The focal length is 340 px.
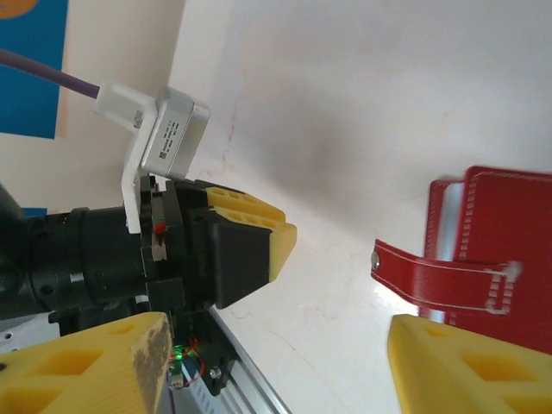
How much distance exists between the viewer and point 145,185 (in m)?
0.220

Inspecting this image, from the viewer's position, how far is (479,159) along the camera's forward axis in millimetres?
197

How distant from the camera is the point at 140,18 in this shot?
1.715 feet

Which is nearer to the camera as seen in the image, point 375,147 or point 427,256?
point 427,256

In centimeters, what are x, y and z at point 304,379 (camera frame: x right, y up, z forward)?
(2.7, -15.1, 29.5)

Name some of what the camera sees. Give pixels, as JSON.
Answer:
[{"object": "holder", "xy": [509, 224]}]

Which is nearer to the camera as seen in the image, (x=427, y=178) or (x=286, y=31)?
(x=427, y=178)

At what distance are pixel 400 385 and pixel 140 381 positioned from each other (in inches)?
2.39

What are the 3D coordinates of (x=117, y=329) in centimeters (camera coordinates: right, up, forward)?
(-3.7, -2.9, 7.9)

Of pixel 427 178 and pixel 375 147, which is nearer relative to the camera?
pixel 427 178

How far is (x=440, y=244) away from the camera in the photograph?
211 millimetres

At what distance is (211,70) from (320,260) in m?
0.282

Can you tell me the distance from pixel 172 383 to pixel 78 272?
34.2 cm

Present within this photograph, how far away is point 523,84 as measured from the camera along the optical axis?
0.595 feet

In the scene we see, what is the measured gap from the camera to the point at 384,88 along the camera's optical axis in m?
0.244

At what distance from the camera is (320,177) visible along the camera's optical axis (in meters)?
0.288

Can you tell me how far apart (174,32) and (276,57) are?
12.38 inches

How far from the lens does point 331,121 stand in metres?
0.280
